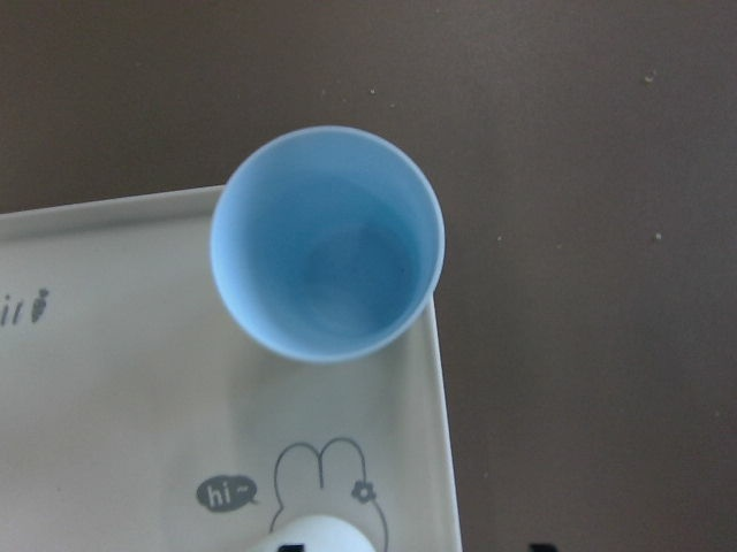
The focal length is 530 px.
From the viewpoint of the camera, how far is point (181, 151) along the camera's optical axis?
0.275m

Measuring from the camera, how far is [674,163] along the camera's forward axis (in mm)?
251

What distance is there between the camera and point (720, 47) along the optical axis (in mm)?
258

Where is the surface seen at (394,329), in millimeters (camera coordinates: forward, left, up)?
(184, -8, -19)

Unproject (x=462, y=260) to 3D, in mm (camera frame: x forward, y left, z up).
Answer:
(253, -44, 7)

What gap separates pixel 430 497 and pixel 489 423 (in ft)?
0.139

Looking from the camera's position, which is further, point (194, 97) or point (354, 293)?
point (194, 97)

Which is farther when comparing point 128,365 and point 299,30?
point 299,30

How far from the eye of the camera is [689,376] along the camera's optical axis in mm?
237

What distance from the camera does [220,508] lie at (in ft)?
0.805

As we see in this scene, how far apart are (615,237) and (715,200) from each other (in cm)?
4.9

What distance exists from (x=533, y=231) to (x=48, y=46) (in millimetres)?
278

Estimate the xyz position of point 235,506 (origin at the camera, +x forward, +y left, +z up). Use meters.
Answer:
(0.245, 0.062, -0.107)

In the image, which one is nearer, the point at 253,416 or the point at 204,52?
the point at 253,416

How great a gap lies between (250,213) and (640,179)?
18.3 cm

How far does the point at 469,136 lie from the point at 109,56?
197 millimetres

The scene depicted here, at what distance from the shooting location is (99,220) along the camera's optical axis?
0.882ft

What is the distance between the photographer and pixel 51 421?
0.258m

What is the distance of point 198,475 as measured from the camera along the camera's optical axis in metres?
0.249

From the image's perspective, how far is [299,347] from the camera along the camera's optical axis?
0.595 ft

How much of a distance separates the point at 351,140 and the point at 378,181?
0.029 metres
